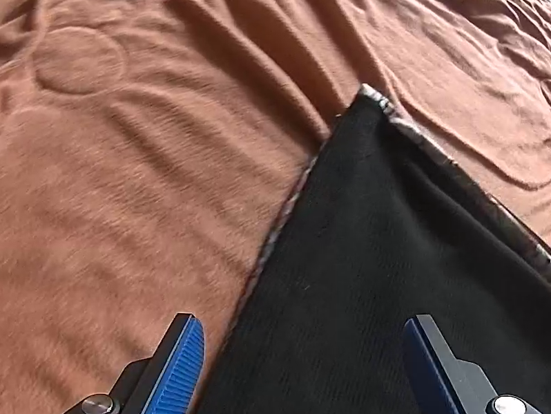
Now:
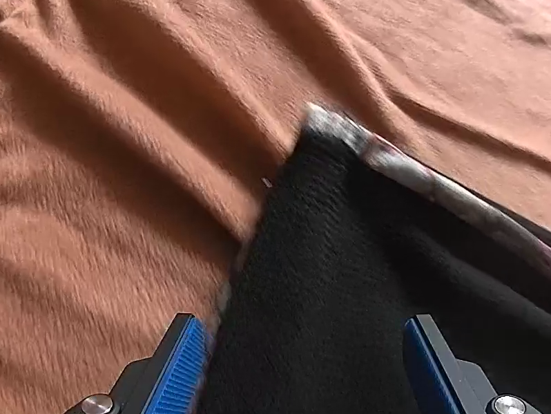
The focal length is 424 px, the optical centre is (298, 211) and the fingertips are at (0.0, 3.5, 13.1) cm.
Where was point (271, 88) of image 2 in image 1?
[337, 77]
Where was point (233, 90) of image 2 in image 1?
[320, 69]
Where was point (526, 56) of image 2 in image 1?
[489, 103]
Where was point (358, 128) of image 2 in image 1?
[387, 102]
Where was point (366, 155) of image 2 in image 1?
[390, 116]
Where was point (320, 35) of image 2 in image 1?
[364, 56]
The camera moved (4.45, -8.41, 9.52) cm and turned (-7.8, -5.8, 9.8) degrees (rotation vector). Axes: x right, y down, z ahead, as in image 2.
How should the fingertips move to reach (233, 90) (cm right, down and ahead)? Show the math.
In image 1: (320, 69)
Lens distortion: small
With the camera's turn undone = (320, 69) rotated by (7.8, 5.8, -9.8) degrees = (334, -6)
Disparity in x = 334 - 233 = 101 px
Pixels from centre = 334 - 298 = 36 px
Depth = (focal length · move right - pixels from centre · move ahead) / disparity = (424 · 4.45 - 36 · 9.52) / 101 = (1886.8 - 342.72) / 101 = 1544.08 / 101 = 15.3 cm
Right of the camera = (x - centre x) · depth / focal length = (233 - 298) · 15.3 / 424 = -2.3 cm
Down from the camera = (y - centre y) · depth / focal length = (90 - 211) · 15.3 / 424 = -4.4 cm
From the fingertips = (right, down, depth) - fingertips = (-2.3, -4.4, 15.3) - (0.0, 3.5, 13.1) = (-2.3, -7.9, 2.2) cm
Between the fingers? no
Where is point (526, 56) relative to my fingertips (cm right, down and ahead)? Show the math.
In image 1: (489, 103)
Lens distortion: large, but it mostly cancels out here
With the camera's turn undone = (489, 103) rotated by (7.8, 5.8, -9.8) degrees = (526, -7)
Disparity in y = -7 - 56 = -63 px
Pixels from centre = -7 - 211 = -218 px
Depth = (focal length · move down - pixels from centre · move ahead) / disparity = (424 · (-8.41) - (-218) · 9.52) / (-63) = (-3565.84 - (-2075.36)) / (-63) = -1490.48 / (-63) = 23.7 cm
Right of the camera ≈ 15.1 cm
Down from the camera ≈ -10.2 cm
From the fingertips = (right, down, depth) - fingertips = (15.1, -10.2, 23.7) - (0.0, 3.5, 13.1) = (15.1, -13.7, 10.6) cm
Between the fingers? no
